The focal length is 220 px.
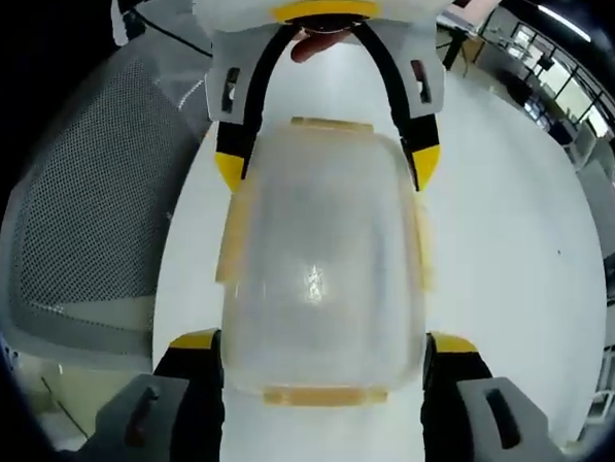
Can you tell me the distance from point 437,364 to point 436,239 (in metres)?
0.154

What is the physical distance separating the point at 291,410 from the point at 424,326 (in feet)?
0.450

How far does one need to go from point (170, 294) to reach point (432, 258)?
25.2cm

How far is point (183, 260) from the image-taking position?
18.3 centimetres

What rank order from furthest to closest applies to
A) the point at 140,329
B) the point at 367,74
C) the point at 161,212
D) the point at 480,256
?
the point at 367,74 > the point at 161,212 > the point at 480,256 > the point at 140,329

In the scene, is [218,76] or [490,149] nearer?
[218,76]

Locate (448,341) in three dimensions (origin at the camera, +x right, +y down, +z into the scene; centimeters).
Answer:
(6.8, 5.3, 7.9)

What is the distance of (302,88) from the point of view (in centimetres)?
28.0

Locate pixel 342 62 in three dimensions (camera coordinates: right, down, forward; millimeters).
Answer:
(62, -327, 326)

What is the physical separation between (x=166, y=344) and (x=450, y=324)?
0.270 meters

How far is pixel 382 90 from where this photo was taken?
289mm

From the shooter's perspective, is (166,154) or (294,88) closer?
(166,154)

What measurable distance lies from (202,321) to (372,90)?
14.97 inches

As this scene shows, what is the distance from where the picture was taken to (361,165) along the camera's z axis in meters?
0.161

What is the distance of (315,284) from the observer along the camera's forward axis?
0.139 meters

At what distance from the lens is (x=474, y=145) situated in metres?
0.254

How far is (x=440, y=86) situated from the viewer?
0.077m

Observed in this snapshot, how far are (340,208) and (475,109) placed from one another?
17.17 inches

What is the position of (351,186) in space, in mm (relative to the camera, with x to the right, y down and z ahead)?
(33, -34, 160)

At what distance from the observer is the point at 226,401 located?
136 mm

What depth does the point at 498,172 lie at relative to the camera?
0.779 feet

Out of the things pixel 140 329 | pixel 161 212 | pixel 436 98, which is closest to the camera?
pixel 436 98

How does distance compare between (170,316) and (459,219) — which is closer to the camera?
(170,316)
